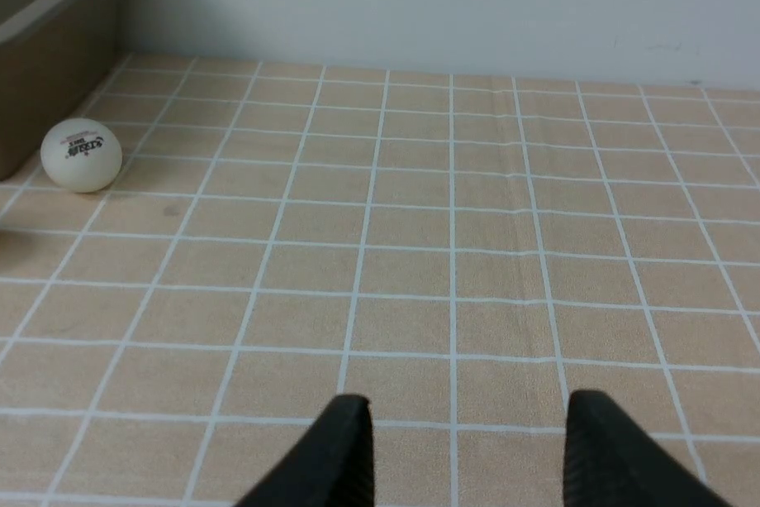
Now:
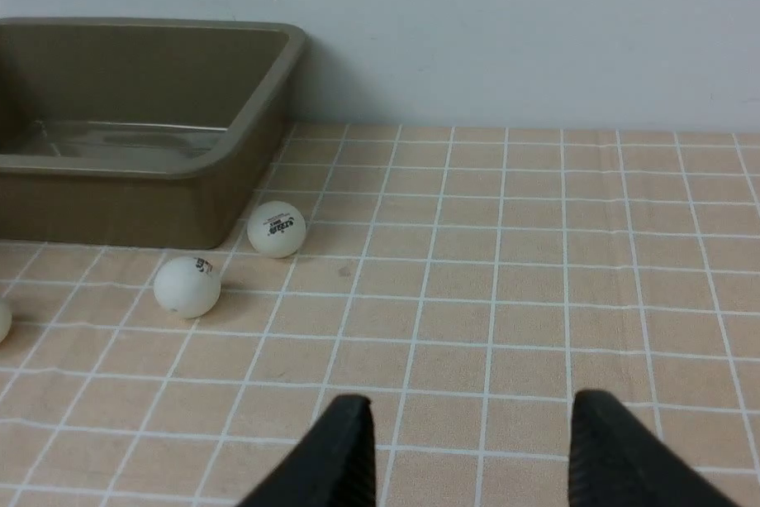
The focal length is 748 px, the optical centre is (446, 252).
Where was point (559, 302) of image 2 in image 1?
[444, 247]
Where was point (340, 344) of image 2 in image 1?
[154, 293]
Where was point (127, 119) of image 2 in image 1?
out of view
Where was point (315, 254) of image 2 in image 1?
[134, 190]
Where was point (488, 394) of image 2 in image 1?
[349, 351]
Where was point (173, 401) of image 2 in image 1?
out of view
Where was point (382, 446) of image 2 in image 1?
[198, 417]
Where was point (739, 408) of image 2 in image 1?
[660, 363]
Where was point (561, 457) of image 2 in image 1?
[441, 425]
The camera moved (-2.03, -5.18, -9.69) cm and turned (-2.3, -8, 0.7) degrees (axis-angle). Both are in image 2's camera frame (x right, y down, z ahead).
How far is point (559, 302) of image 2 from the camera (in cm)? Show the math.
In image 1: (444, 247)
Lens distortion: small
Without the rotation = (444, 247) rotated by (2.3, 8, -0.7) degrees = (549, 216)
Shift in y = 216 - 302 = -86 px
Pixels from centre = 216 - 252 = -36 px
Depth = (focal length * move down - pixels from centre * move ahead) / shift = (748 * (-5.18) - (-36) * (-9.69)) / (-86) = (-3874.64 - 348.84) / (-86) = -4223.48 / (-86) = 49.1 cm
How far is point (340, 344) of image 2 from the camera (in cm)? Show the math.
In image 1: (154, 293)
Lens distortion: small
Without the rotation = (154, 293) rotated by (2.3, 8, -0.7) degrees = (269, 265)
Shift in y = 265 - 344 = -79 px
Pixels from centre = 265 - 252 = 13 px
Depth = (focal length * move down - pixels from centre * move ahead) / shift = (748 * (-5.18) - 13 * (-9.69)) / (-79) = (-3874.64 - (-125.97)) / (-79) = -3748.67 / (-79) = 47.5 cm
